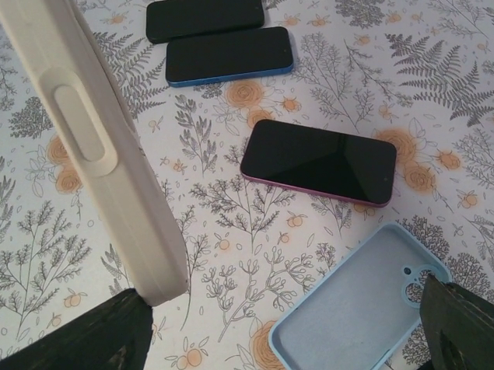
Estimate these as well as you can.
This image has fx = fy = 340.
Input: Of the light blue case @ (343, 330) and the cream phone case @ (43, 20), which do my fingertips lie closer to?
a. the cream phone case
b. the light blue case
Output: a
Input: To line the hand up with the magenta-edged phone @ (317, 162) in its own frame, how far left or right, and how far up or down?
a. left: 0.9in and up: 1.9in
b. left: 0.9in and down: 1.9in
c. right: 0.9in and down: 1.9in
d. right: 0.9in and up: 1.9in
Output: c
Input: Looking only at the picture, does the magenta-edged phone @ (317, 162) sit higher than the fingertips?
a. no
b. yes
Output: b
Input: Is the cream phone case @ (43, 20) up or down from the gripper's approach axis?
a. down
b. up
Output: b
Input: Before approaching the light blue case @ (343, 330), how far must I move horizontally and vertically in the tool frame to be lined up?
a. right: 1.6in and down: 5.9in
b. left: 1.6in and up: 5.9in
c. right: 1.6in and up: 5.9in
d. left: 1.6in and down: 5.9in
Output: a
